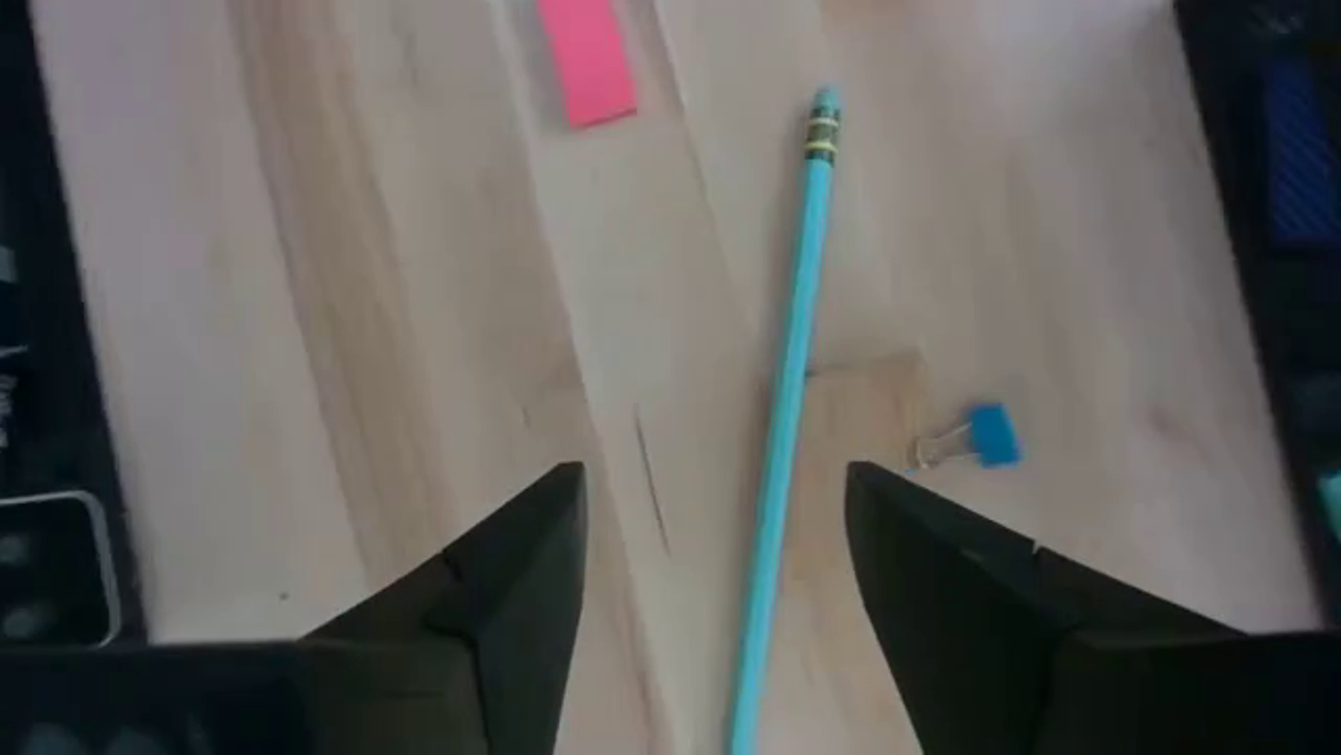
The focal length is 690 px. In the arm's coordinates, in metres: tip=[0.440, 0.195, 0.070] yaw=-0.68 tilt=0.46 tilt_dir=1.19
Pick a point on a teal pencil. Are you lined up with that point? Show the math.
Teal pencil: pixel (782, 399)
Spot straight below the gripper: (748, 469)
Offset right in the image ≈ 0.009 m
Offset up in the image ≈ 0.019 m
Image right, in the arm's axes = (cos(yaw), sin(yaw)) = (cos(-0.68), sin(-0.68)) = (0.778, -0.629)
Image up, in the arm's axes = (-sin(yaw), cos(yaw)) = (0.629, 0.778)
Move = offset right · image right + offset up · image up = 0.009 · (0.778, -0.629) + 0.019 · (0.629, 0.778) = (0.019, 0.009) m
Target = tip + move = (0.440, 0.195) + (0.019, 0.009) = (0.459, 0.204) m
Length of the move = √(0.019² + 0.009²) = 0.021 m
Lined up (within 0.02 m)? 0.021 ≥ 0.02, so no
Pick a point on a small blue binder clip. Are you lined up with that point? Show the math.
Small blue binder clip: pixel (981, 437)
Spot straight below the gripper: (748, 469)
Offset right in the image ≈ 0.059 m
Offset up in the image ≈ 0.009 m
Image right, in the arm's axes = (cos(yaw), sin(yaw)) = (cos(-0.68), sin(-0.68)) = (0.778, -0.629)
Image up, in the arm's axes = (-sin(yaw), cos(yaw)) = (0.629, 0.778)
Move = offset right · image right + offset up · image up = 0.059 · (0.778, -0.629) + 0.009 · (0.629, 0.778) = (0.052, -0.030) m
Target = tip + move = (0.440, 0.195) + (0.052, -0.030) = (0.492, 0.165) m
Length of the move = √(0.052² + (-0.030)²) = 0.060 m
Lined up (within 0.02 m)? 0.060 ≥ 0.02, so no
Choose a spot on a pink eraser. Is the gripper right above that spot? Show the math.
Pink eraser: pixel (583, 59)
Spot straight below the gripper: (748, 469)
Offset right in the image ≈ -0.046 m
Offset up in the image ≈ 0.116 m
Image right, in the arm's axes = (cos(yaw), sin(yaw)) = (cos(-0.68), sin(-0.68)) = (0.778, -0.629)
Image up, in the arm's axes = (-sin(yaw), cos(yaw)) = (0.629, 0.778)
Move = offset right · image right + offset up · image up = -0.046 · (0.778, -0.629) + 0.116 · (0.629, 0.778) = (0.037, 0.119) m
Target = tip + move = (0.440, 0.195) + (0.037, 0.119) = (0.477, 0.314) m
Length of the move = √(0.037² + 0.119²) = 0.125 m
Lined up (within 0.02 m)? 0.125 ≥ 0.02, so no
